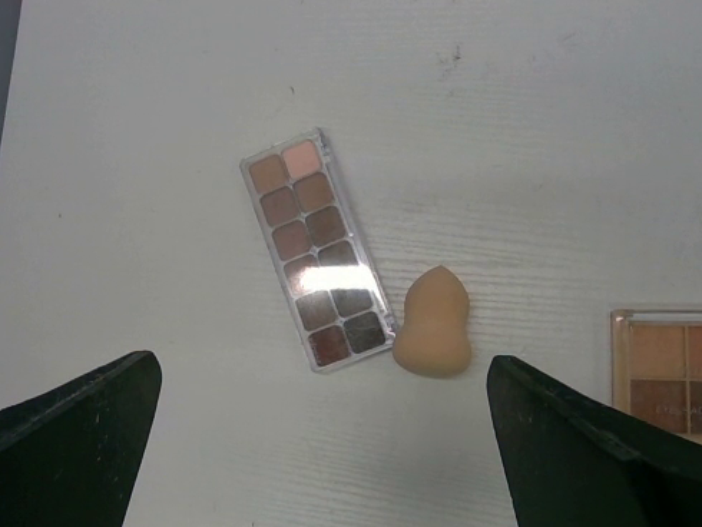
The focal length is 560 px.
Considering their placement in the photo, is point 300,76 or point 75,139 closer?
point 300,76

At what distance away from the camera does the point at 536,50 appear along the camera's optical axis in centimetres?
31.1

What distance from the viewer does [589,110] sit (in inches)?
11.84

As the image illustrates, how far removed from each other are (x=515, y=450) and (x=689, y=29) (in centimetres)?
27.6

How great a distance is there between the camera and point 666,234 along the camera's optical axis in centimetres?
28.4

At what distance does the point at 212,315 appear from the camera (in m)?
0.32

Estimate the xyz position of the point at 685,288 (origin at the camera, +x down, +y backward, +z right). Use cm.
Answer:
(1.3, -27.9, 16.7)

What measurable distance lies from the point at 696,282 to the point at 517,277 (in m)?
0.09

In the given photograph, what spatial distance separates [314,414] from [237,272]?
3.61 inches

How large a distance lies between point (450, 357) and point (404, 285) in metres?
0.05

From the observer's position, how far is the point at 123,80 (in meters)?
0.35

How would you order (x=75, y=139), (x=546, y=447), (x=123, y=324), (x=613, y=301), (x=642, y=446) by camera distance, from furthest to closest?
(x=75, y=139), (x=123, y=324), (x=613, y=301), (x=546, y=447), (x=642, y=446)

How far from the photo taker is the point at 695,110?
0.29 metres

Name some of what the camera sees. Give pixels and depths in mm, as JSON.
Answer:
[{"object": "long eyeshadow palette", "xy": [317, 268], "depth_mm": 311}, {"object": "peach sponge", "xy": [434, 324], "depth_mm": 268}, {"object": "square palette", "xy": [689, 367], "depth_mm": 268}]

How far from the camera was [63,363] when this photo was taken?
1.093 ft

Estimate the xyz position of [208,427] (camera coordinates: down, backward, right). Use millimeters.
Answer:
(93, -311, -81)

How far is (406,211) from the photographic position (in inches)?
12.20

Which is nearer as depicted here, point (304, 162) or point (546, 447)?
point (546, 447)
